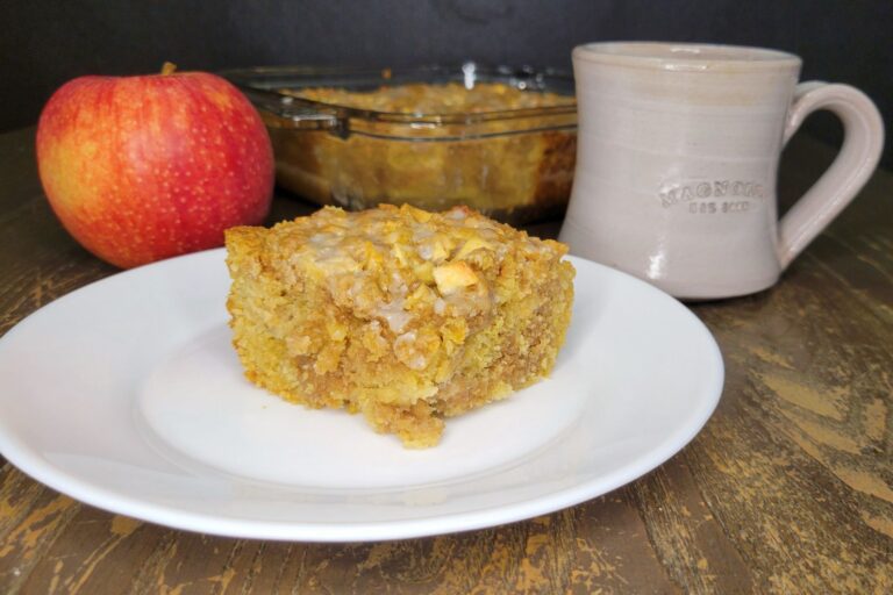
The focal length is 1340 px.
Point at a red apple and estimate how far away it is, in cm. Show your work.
Position in the image: (154, 163)
Edge pixels: (37, 158), (272, 167)
Size in pixels = √((272 − 37)² + (167 − 158)²) = 235 px
Actual size ≈ 9.6 cm
Distance from the camera = focal length × actual size ÷ size in pixels = 1340 × 9.6 ÷ 235 = 54.7 cm
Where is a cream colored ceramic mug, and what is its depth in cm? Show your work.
Position in the image: (702, 163)
Edge pixels: (577, 167), (879, 156)
Size in pixels = √((879 − 577)² + (167 − 156)²) = 302 px
Actual size ≈ 11.8 cm
Distance from the camera = focal length × actual size ÷ size in pixels = 1340 × 11.8 ÷ 302 = 52.4 cm
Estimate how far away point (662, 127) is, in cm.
51.2
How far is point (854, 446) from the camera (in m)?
0.445
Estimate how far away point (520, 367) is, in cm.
46.3
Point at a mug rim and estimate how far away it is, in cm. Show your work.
Position in the image: (686, 55)
Edge pixels: (574, 52), (800, 59)
Size in pixels = √((800 − 574)² + (59 − 52)²) = 226 px
Actual size ≈ 8.9 cm
Distance from the camera = focal length × actual size ÷ size in pixels = 1340 × 8.9 ÷ 226 = 52.8 cm
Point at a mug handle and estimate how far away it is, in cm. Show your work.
Position in the image: (841, 167)
Edge pixels: (785, 267), (852, 88)
Size in pixels = √((852 − 785)² + (267 − 88)²) = 191 px
Actual size ≈ 7.7 cm
Distance from the camera = focal length × actual size ÷ size in pixels = 1340 × 7.7 ÷ 191 = 54.0 cm
